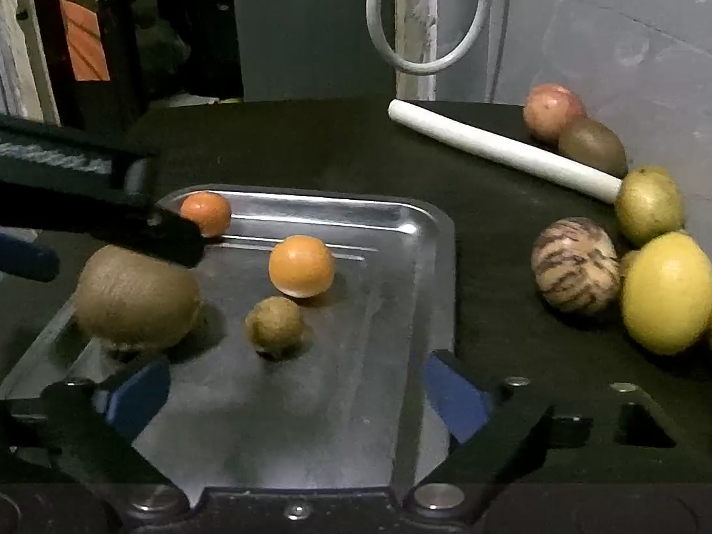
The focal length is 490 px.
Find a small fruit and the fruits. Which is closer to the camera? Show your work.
Small fruit: pixel (274, 324), depth: about 22.4 cm
Fruits: pixel (667, 292), depth: about 18.6 cm
Depths: 18.6 < 22.4
Closer: fruits
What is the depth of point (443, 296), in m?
0.241
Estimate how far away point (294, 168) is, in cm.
40.1
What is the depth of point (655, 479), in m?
0.051
